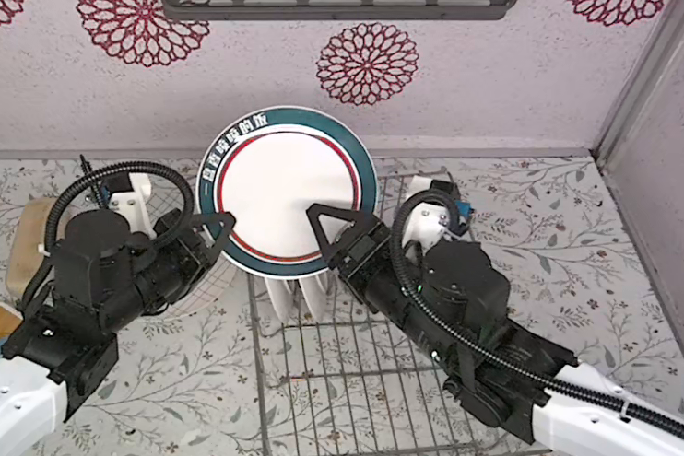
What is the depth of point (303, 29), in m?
1.10
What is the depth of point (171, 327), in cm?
101.2
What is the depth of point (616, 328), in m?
1.01
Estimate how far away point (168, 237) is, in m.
0.68
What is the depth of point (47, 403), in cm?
54.7
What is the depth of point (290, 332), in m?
1.00
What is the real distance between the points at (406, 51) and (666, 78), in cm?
42.1
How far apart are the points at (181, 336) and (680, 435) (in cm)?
66.2
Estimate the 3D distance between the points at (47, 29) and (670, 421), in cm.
96.0
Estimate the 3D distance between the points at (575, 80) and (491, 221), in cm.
28.4
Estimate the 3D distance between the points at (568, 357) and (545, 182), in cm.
71.2
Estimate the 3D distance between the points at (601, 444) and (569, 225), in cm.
70.6
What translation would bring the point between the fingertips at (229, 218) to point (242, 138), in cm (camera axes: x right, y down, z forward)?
1.4, -9.1, 1.3
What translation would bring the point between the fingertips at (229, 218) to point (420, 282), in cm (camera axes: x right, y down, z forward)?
16.7, 5.4, -19.1
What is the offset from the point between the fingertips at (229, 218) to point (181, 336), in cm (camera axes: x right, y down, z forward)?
-7.9, 17.3, 23.8
